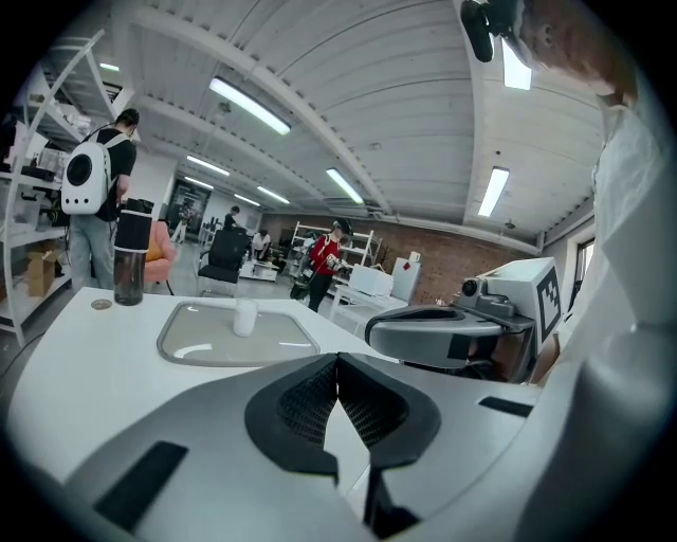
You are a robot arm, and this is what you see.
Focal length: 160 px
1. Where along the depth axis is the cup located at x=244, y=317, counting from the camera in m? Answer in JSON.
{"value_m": 0.34}
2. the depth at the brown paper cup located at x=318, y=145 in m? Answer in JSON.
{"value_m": null}
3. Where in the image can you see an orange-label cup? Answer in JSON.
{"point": null}
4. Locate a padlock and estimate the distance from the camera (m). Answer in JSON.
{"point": null, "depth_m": null}
